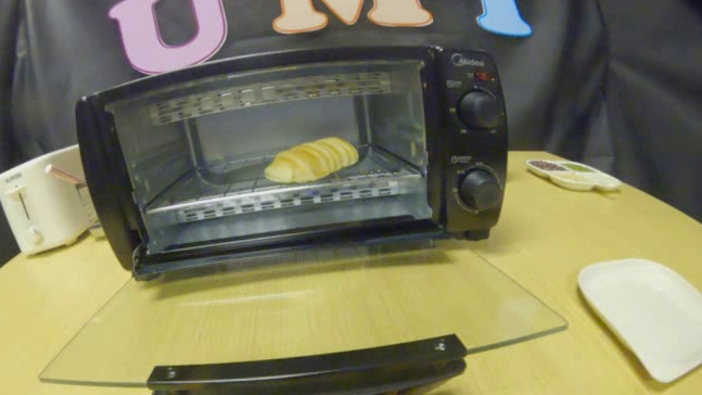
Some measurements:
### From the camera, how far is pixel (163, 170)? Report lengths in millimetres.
Approximately 315 millimetres

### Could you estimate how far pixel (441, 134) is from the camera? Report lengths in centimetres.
Approximately 28.3 centimetres

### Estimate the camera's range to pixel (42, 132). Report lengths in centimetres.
Approximately 65.7 centimetres

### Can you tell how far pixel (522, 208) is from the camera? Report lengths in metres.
Approximately 0.428 metres

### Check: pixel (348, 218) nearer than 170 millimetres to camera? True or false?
False

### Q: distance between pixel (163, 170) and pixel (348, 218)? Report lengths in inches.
Approximately 7.4 inches

